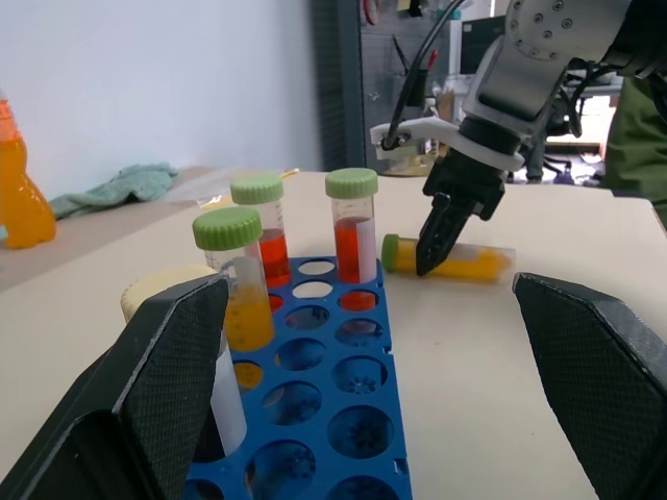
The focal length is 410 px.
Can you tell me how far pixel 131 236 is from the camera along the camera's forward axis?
0.543 metres

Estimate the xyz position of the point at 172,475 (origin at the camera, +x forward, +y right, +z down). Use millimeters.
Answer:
(68, -27, 38)

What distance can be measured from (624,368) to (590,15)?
0.880 feet

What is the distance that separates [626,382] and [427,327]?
0.244m

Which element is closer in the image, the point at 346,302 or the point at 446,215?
the point at 346,302

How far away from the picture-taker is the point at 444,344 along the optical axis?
0.936 feet

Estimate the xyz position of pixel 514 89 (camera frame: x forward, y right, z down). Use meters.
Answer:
(0.294, 0.129, -0.116)

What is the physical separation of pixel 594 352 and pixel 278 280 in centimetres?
23.7

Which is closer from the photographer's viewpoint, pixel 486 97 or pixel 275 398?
pixel 275 398

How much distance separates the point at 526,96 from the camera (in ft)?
0.962

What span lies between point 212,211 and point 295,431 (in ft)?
0.378

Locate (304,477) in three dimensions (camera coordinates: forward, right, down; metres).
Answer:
(0.157, -0.011, 0.087)

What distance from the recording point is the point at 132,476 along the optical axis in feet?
0.201

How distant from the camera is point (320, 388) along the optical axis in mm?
190

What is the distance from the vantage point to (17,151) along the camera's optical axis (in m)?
0.508

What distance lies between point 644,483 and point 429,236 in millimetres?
286

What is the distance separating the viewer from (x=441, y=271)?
14.19 inches

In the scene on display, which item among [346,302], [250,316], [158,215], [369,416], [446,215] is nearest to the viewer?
[369,416]

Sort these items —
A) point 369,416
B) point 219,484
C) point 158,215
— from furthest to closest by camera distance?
point 158,215 > point 369,416 > point 219,484

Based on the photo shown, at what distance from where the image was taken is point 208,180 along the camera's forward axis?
0.759 m

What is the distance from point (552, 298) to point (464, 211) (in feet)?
0.850

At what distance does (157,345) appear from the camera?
6.7 cm

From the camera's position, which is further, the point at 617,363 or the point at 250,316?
the point at 250,316
